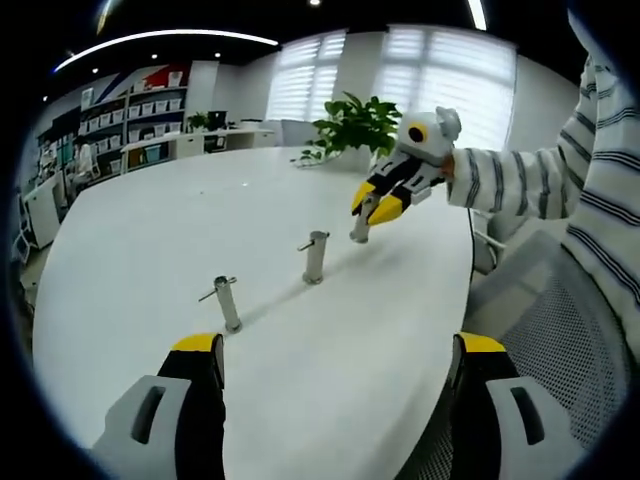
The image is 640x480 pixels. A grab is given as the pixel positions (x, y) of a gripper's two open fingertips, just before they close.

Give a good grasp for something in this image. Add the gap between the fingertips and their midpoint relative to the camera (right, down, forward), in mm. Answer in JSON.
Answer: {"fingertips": [[298, 257], [327, 262]], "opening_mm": 35, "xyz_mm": [-25, 17, 247]}

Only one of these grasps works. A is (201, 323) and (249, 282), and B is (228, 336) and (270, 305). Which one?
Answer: A

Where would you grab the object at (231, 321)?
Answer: [[209, 318], [248, 290]]

